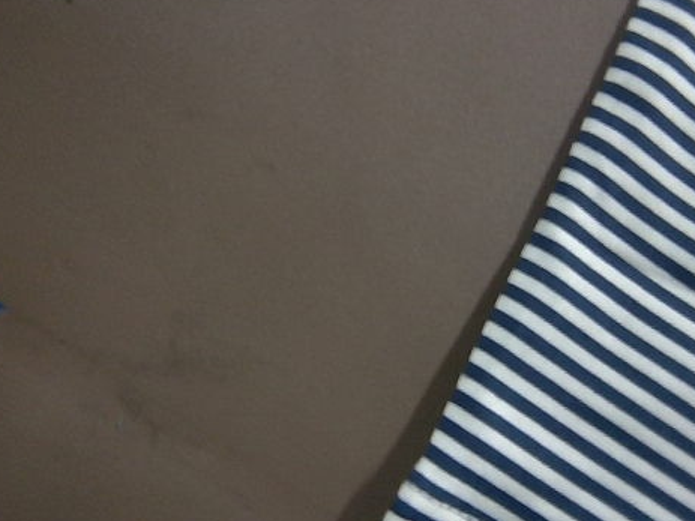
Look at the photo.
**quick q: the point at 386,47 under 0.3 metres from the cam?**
Yes

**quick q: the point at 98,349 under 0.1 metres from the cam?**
No

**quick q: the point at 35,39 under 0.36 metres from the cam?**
Yes

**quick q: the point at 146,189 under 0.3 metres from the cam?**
Yes

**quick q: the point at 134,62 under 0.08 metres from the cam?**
No

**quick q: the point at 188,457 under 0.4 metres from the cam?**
Yes

